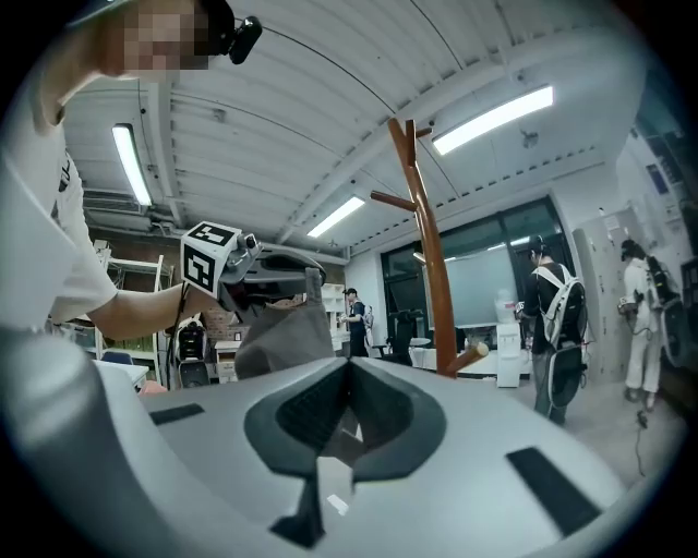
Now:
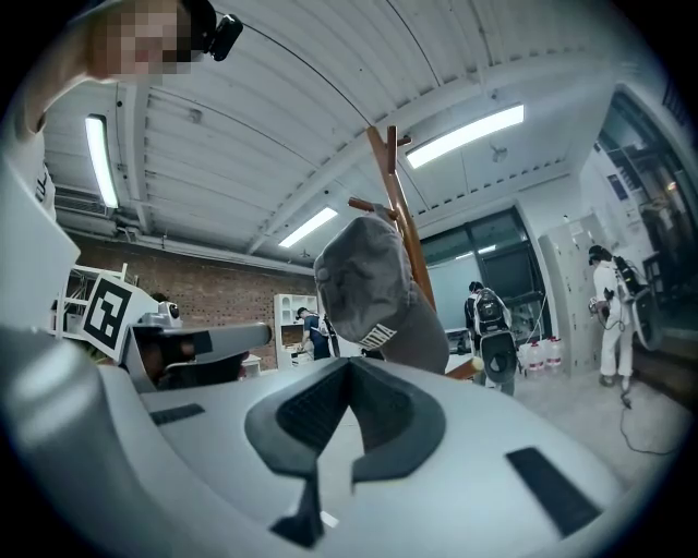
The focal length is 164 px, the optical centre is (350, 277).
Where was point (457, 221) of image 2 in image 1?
[489, 210]
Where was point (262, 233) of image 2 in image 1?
[291, 224]
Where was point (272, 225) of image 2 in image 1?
[300, 215]
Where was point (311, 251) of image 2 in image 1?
[339, 240]
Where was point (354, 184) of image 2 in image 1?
[381, 173]
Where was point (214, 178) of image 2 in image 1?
[243, 173]
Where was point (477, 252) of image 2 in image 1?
[509, 243]
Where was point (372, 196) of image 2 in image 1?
[398, 185]
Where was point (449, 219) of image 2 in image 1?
[481, 208]
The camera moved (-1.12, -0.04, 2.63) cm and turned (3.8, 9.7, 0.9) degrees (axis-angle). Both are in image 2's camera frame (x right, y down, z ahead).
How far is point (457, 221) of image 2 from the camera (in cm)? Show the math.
Match in image 1: (489, 210)
Lens distortion: too large to triangulate
Estimated depth ~ 242.3 cm
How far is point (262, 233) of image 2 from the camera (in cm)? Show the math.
Match in image 1: (291, 224)
Lens distortion: too large to triangulate
Estimated depth ~ 239.4 cm
